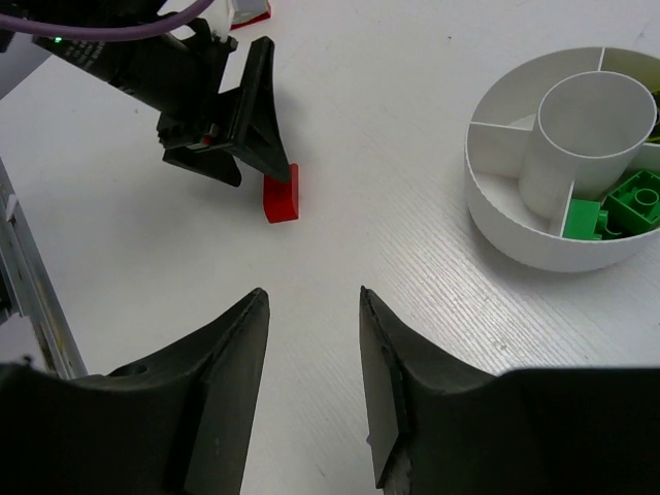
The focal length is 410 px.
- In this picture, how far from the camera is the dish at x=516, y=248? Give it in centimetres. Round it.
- 30 cm.
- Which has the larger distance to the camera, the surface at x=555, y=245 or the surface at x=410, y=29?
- The surface at x=410, y=29.
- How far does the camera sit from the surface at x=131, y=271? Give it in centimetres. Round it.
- 46 cm.
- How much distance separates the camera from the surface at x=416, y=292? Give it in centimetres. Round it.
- 35 cm.
